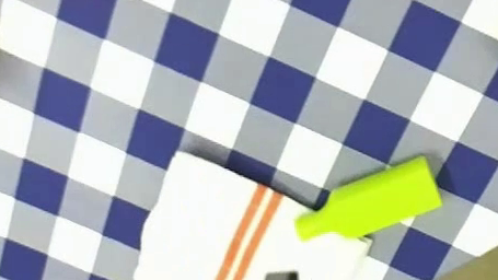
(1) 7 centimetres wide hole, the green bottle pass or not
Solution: yes
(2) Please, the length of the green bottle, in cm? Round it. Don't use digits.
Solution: twelve centimetres
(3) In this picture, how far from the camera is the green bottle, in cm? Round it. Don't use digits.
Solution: sixty-three centimetres
